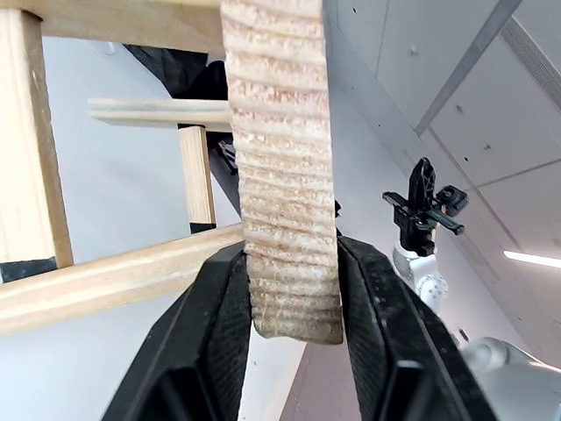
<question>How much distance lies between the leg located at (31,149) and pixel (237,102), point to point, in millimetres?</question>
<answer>98</answer>
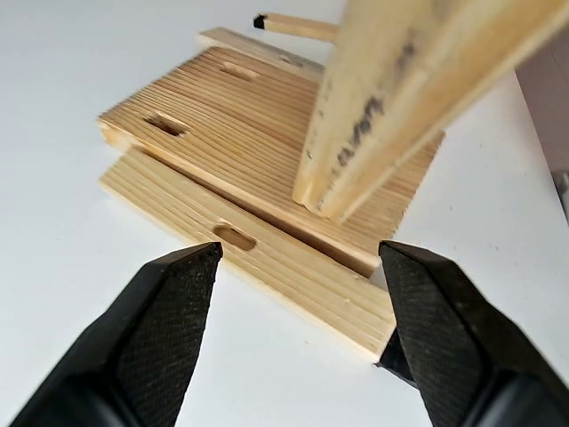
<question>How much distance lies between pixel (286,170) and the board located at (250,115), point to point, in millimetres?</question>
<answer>67</answer>
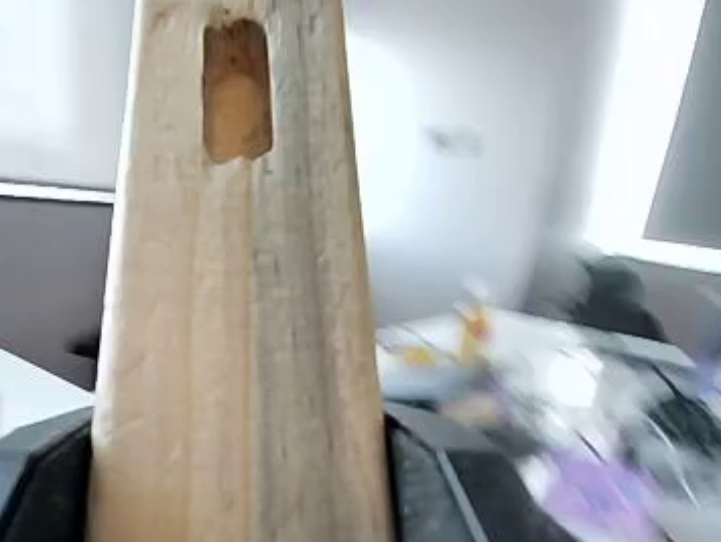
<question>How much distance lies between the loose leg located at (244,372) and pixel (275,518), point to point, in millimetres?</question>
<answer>20</answer>
